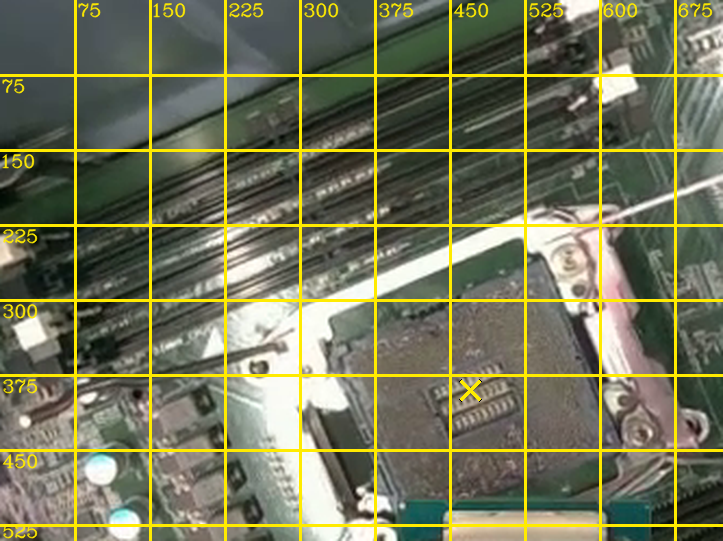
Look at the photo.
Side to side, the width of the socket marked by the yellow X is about 57 millimeters.
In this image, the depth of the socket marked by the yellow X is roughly 216 millimeters.
